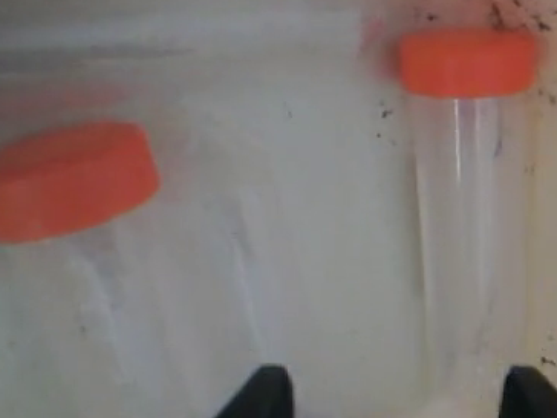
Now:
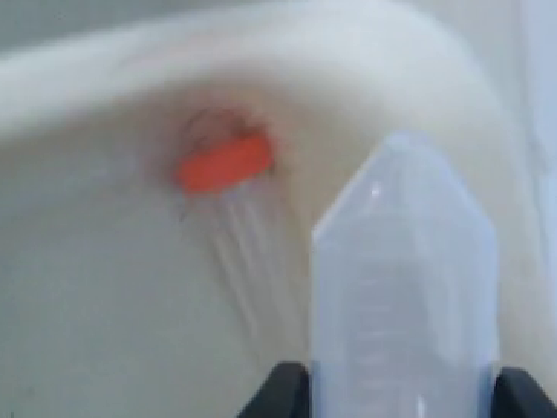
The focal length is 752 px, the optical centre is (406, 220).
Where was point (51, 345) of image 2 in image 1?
[148, 249]
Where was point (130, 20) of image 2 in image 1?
out of view
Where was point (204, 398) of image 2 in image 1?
[323, 371]
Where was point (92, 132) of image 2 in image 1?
out of view
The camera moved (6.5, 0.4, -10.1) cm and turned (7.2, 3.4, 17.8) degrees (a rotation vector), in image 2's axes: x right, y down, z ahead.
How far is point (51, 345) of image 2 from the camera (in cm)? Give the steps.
Same point in image 1: (148, 249)
Lens distortion: small
With the camera's turn undone = (148, 249) rotated by (-7.2, -3.4, -17.8) degrees = (129, 433)
Disparity in y = 433 - 345 = 88 px
Pixels from centre = 433 - 220 = 213 px
Depth = (focal length * move down - pixels from centre * move ahead) / disparity = (752 * 0.4 - 213 * (-10.1)) / 88 = (300.8 - (-2151.3)) / 88 = 2452.1 / 88 = 27.9 cm
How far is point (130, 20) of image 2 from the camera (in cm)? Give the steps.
Same point in image 1: out of view, so can't triangulate
Depth by eye ~ 28.9 cm
